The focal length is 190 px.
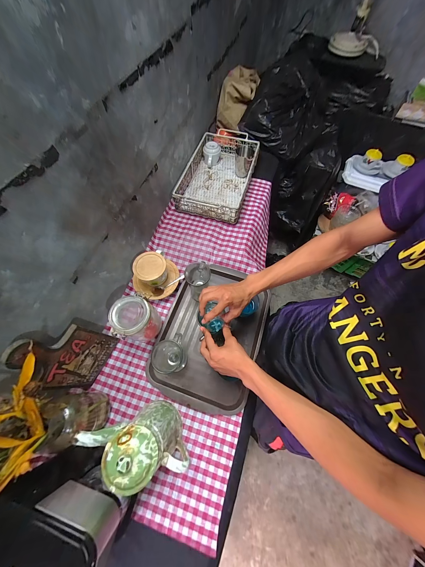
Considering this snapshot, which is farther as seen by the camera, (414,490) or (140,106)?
(140,106)

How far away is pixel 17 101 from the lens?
25.7 centimetres

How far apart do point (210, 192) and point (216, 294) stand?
1.767ft

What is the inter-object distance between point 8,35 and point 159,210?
47.0 cm

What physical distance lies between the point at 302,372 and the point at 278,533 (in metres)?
1.138

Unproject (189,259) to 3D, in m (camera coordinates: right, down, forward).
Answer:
(-0.083, -0.088, 0.697)

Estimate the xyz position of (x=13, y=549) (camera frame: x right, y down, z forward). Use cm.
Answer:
(-32.2, 43.2, 30.8)

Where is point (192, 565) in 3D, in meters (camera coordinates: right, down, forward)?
(-0.042, 0.599, 0.405)

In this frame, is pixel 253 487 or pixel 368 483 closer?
pixel 368 483

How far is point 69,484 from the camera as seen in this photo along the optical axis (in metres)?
0.325

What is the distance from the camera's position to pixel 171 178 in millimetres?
701

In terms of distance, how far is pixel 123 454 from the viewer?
0.321 m

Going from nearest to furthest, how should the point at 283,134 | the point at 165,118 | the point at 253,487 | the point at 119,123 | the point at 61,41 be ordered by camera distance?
the point at 61,41 → the point at 119,123 → the point at 165,118 → the point at 283,134 → the point at 253,487

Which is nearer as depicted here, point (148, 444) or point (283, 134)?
point (148, 444)

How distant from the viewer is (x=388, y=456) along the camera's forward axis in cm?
24.3

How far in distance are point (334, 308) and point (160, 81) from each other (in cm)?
67.3

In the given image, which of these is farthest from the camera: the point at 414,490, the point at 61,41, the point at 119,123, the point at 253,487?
the point at 253,487

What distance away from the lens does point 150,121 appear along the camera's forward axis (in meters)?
0.499

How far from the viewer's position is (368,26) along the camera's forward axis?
976mm

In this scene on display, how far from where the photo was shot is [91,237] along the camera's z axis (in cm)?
44.0

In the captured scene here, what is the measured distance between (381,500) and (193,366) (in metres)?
0.435

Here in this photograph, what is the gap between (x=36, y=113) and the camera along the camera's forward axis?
10.96 inches

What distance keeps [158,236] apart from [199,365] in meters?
0.473
